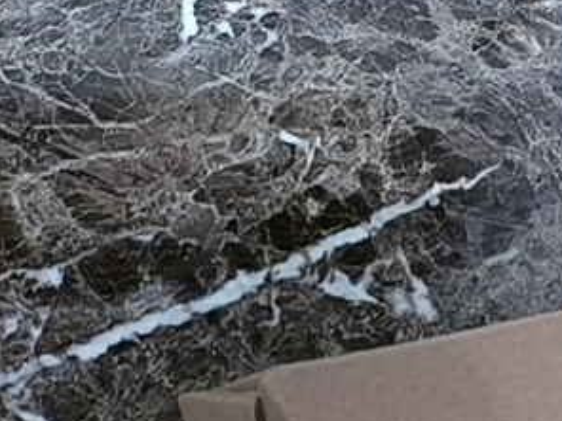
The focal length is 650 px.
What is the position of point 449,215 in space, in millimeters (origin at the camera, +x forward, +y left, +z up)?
(239, -63, -2)

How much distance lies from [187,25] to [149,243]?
0.08m

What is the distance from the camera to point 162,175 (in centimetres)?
21.1

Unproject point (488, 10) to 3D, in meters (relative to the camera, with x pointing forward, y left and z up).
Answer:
(0.281, -0.095, 0.093)

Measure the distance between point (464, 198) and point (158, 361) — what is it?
13.0 centimetres

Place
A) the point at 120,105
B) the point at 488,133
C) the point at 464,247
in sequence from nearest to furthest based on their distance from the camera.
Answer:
the point at 120,105, the point at 464,247, the point at 488,133

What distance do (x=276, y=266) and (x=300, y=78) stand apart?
0.07 meters

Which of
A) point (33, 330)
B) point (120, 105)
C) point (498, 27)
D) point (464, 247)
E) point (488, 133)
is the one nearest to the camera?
point (33, 330)

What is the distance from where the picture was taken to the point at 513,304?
0.24m

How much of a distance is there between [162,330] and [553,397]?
123 millimetres

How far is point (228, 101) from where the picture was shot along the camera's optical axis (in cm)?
22.6

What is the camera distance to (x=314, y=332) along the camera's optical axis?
210 mm

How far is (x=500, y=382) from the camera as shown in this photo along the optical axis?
111mm

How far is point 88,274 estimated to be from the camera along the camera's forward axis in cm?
19.4

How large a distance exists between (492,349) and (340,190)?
114mm

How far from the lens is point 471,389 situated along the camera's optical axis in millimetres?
109

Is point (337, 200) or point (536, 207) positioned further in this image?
point (536, 207)

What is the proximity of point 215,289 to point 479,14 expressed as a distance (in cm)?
17.5

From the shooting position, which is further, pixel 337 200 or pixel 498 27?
pixel 498 27

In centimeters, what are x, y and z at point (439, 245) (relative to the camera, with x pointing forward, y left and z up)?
(23.4, -5.8, -1.3)

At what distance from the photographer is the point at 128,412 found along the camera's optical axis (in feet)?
0.61

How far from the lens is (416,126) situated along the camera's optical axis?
0.810 feet
